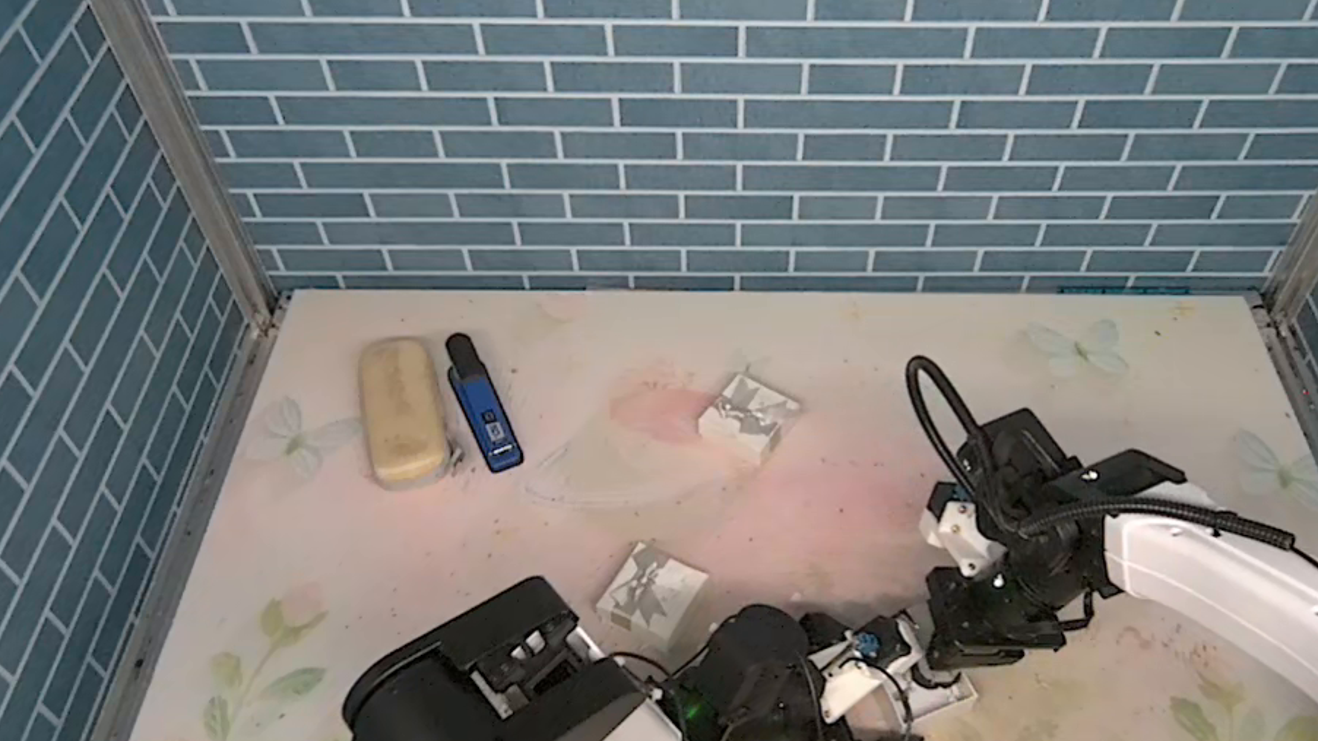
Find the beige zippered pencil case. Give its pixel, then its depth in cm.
(405, 443), 105.1 cm
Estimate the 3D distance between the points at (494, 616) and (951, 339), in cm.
77.7
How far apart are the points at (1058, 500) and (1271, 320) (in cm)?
75.9
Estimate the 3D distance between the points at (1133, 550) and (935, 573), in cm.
20.2
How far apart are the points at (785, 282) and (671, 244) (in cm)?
14.5
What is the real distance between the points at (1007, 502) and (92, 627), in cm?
80.0
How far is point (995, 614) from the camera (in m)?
0.77
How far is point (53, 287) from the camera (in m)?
0.90
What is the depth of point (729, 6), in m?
0.99
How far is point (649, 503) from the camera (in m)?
1.06
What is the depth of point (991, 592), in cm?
77.3
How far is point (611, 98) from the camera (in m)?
1.07
